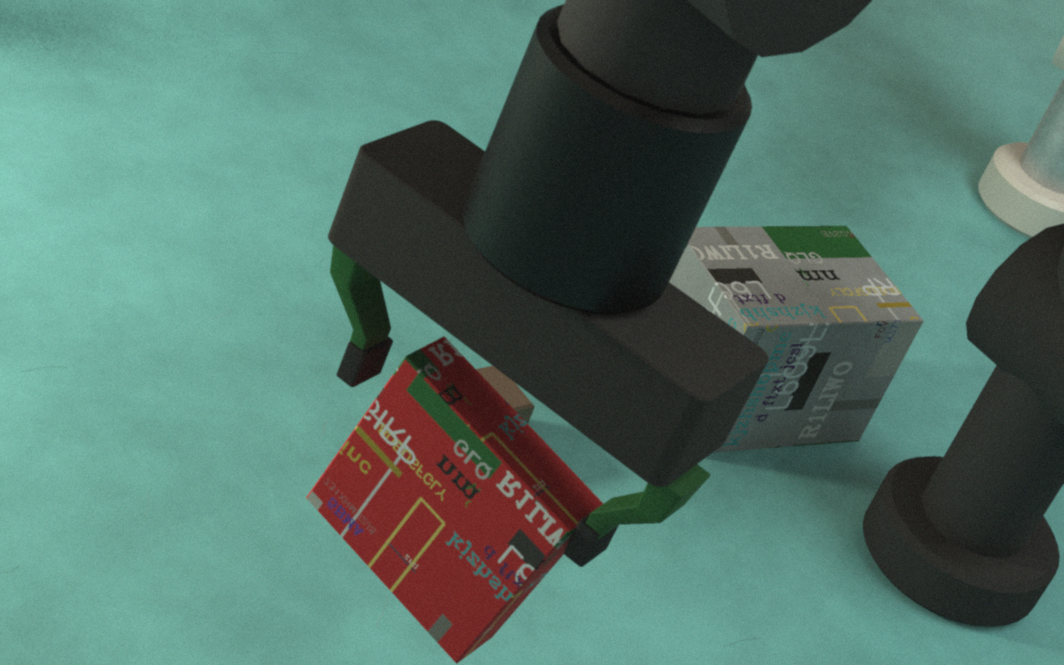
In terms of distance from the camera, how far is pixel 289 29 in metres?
1.360

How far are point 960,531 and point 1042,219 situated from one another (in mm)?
436

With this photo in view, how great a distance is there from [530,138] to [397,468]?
0.163 m

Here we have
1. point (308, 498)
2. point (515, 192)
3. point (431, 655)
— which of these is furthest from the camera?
point (431, 655)

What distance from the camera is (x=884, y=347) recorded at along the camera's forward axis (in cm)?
113.0

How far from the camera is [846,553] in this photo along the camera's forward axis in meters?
1.097

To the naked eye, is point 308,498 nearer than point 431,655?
Yes

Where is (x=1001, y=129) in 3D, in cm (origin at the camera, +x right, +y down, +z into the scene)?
(37.9, -16.4, 158.1)

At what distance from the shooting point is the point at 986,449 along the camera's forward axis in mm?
1045

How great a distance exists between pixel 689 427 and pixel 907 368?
0.657m

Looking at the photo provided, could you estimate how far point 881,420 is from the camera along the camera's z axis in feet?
3.968

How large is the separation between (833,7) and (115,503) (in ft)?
1.648

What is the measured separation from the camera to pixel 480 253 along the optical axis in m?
0.659

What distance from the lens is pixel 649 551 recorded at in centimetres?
104.8

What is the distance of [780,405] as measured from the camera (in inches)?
44.35

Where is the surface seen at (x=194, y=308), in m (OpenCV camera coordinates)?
(-0.188, -0.013, 1.091)

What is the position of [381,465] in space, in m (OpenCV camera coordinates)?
(-0.056, 0.050, 0.731)

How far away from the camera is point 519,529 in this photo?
0.702m

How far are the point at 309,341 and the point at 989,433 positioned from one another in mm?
376

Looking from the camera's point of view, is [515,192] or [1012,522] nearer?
[515,192]

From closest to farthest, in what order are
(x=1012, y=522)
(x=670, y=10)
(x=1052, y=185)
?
(x=670, y=10) < (x=1012, y=522) < (x=1052, y=185)

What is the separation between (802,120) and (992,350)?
1.617 feet
